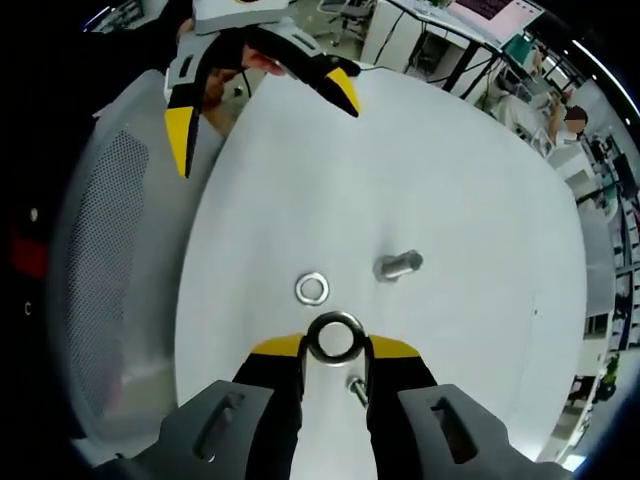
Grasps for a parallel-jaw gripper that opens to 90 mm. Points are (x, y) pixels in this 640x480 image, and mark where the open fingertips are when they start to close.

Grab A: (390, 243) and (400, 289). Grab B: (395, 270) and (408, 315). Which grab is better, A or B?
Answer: A

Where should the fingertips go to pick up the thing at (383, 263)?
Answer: [[391, 249], [402, 282]]

